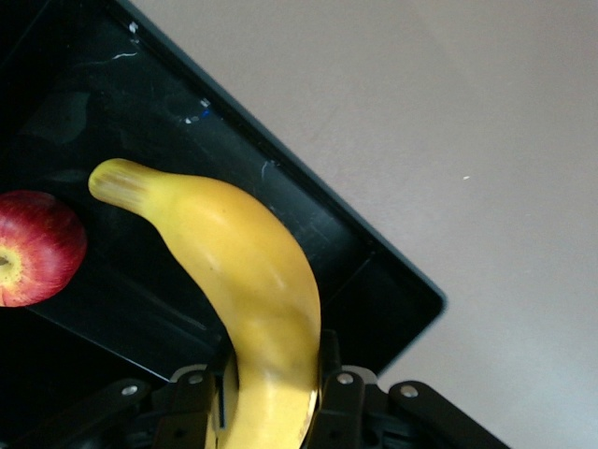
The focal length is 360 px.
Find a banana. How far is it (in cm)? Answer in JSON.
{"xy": [248, 264], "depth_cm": 12.7}
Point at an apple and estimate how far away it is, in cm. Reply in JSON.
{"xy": [42, 233], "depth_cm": 21.7}
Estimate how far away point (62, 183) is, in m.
0.261
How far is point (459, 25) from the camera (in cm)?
28.0
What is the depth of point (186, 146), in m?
0.269
